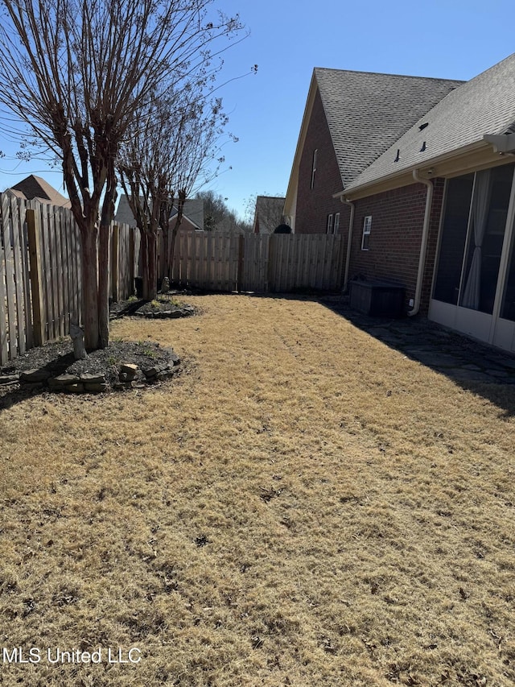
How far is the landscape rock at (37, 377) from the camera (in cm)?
454.7
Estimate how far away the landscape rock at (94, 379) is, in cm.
457.4
